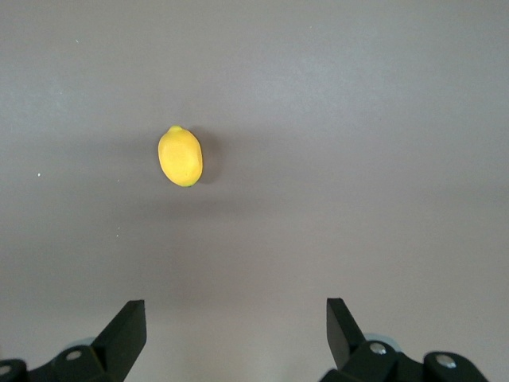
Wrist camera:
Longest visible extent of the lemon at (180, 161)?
3in
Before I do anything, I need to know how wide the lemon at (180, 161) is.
2in
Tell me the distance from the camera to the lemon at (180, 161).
17in
